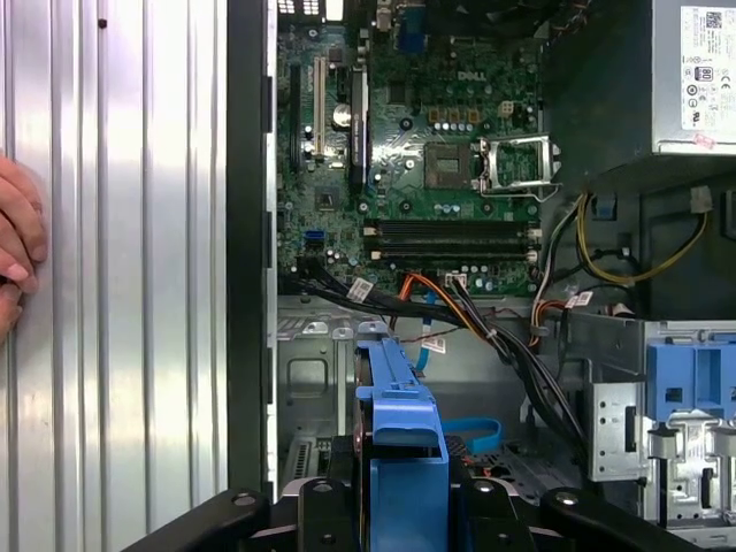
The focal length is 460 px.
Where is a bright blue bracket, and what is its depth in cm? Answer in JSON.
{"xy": [688, 376], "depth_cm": 27.4}
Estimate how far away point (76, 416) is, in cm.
41.1
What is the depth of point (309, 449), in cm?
39.8
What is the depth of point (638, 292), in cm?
43.2
